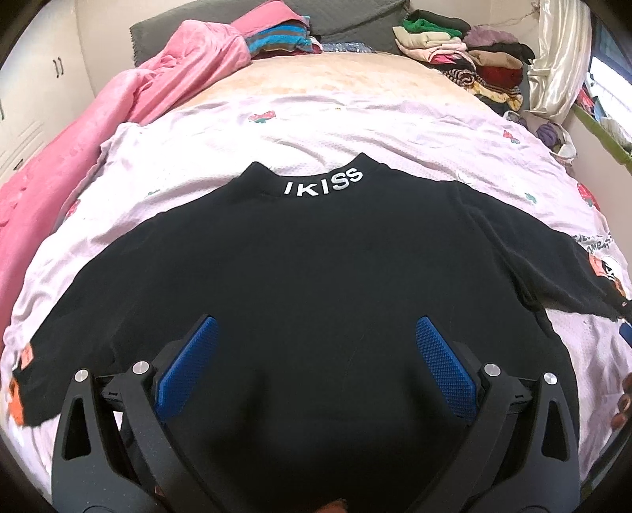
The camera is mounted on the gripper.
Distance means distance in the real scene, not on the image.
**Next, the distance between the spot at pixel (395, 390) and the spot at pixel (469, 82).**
169.9 centimetres

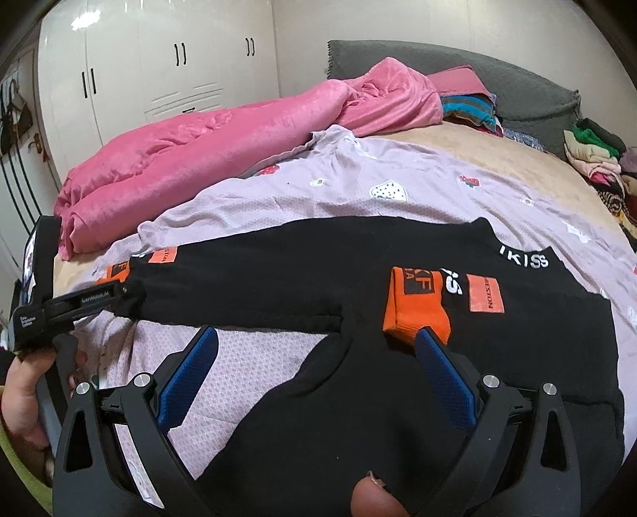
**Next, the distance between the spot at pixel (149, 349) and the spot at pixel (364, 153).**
54.9 centimetres

